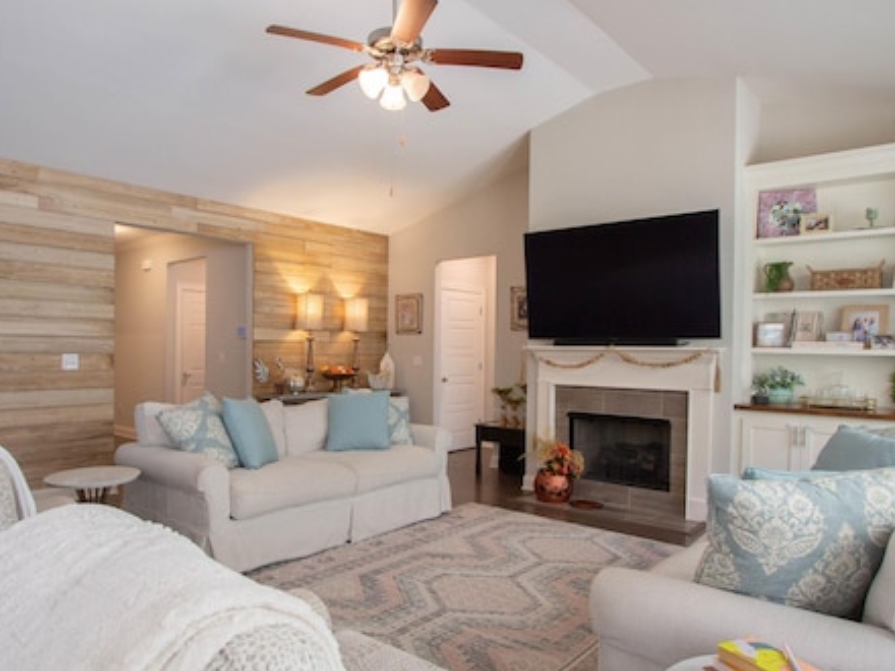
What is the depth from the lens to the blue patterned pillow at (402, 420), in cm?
462.9
